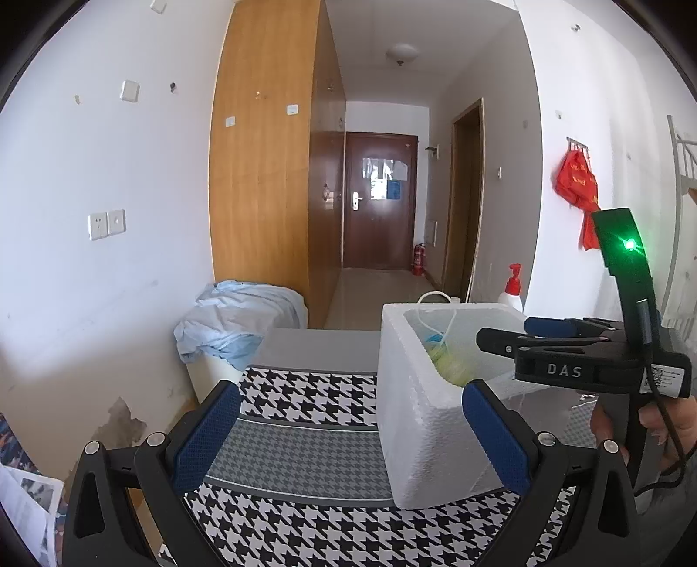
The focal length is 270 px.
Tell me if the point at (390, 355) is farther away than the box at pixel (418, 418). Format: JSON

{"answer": true}

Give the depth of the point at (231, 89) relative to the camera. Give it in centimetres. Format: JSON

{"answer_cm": 103.6}

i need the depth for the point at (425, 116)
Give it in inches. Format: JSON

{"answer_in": 121.8}

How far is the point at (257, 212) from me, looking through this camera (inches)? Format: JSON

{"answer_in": 52.1}

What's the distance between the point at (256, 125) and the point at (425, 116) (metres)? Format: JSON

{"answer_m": 3.087}

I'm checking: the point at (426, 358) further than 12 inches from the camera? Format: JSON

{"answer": false}

